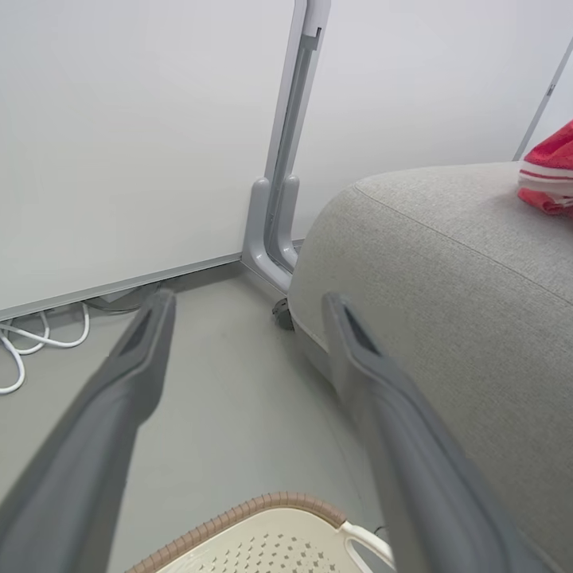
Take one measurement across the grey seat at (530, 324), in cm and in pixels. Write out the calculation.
Actual span ≈ 33.6 cm
Opposite edges: (530, 206), (530, 535)
Span in pixels = 535 - 206 = 329 px
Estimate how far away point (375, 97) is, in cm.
81.7
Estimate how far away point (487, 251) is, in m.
0.385
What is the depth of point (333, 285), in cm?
51.7
